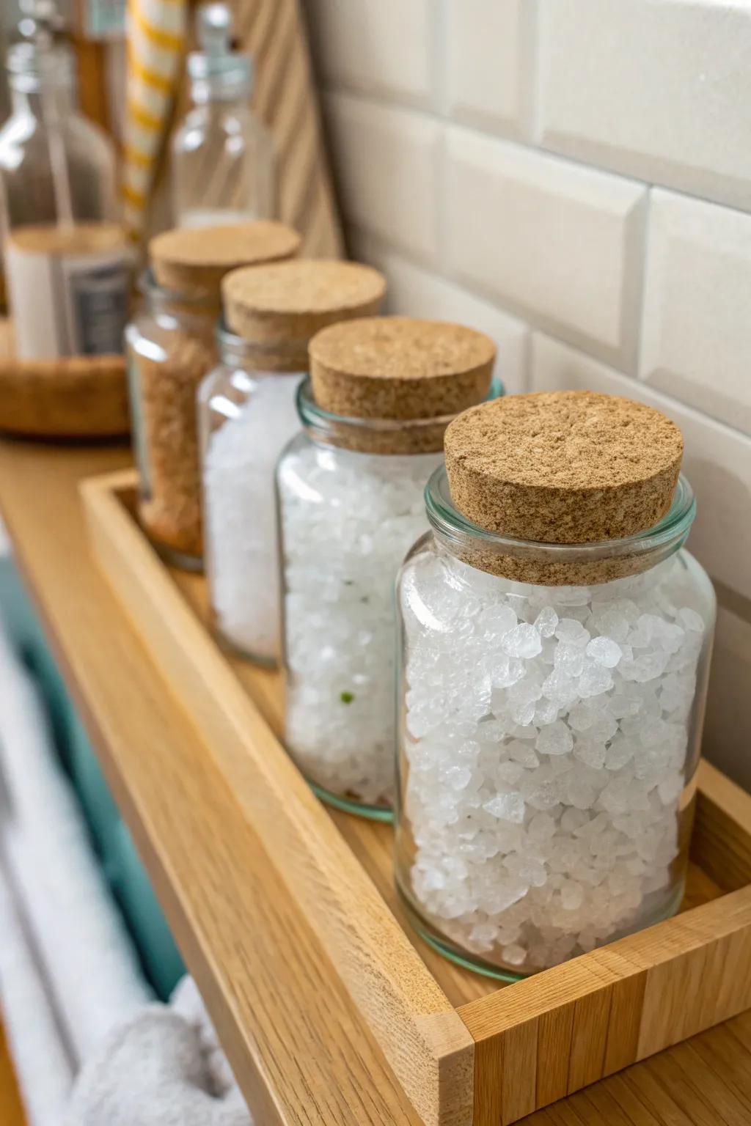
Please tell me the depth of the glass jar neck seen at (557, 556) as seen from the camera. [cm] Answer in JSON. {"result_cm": 40.0}
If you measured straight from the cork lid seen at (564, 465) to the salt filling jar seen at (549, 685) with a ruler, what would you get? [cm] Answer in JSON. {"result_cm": 5.1}
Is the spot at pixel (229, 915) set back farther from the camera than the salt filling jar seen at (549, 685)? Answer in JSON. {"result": true}
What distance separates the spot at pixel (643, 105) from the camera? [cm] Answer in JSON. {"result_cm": 47.7}
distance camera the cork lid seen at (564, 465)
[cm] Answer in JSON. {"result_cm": 40.1}
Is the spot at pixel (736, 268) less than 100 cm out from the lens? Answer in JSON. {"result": true}
